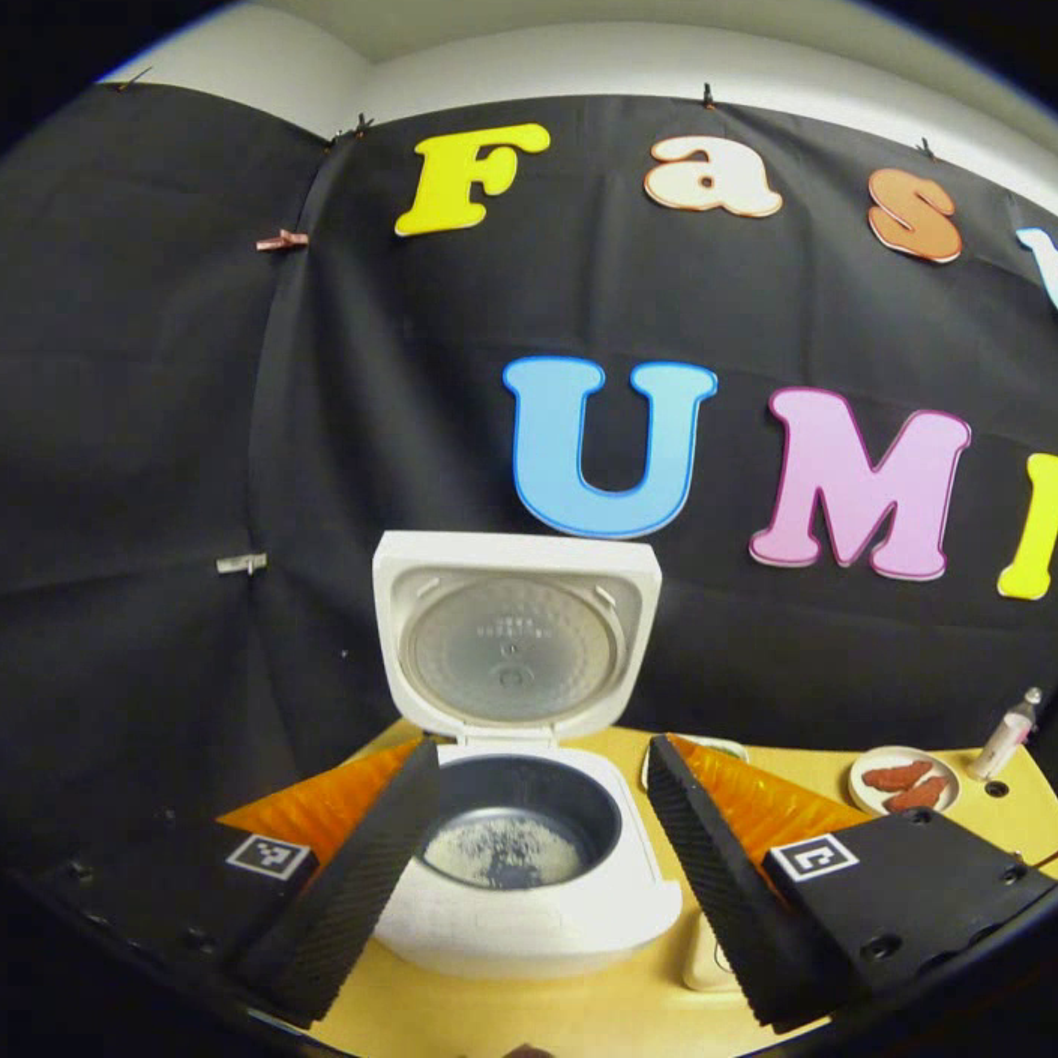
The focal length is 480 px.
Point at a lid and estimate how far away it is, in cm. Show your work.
Pixel: (512, 613)
Edge pixels: (379, 632), (645, 640)
Size in pixels = sqrt((645 - 379)**2 + (640 - 632)**2) = 266 px
Real size ~ 24.0 cm
Distance = focal length * real size / size in pixels = 480 * 24.0 / 266 = 43.3 cm
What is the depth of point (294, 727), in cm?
85.2
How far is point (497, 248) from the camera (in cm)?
69.9
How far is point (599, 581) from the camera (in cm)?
39.1
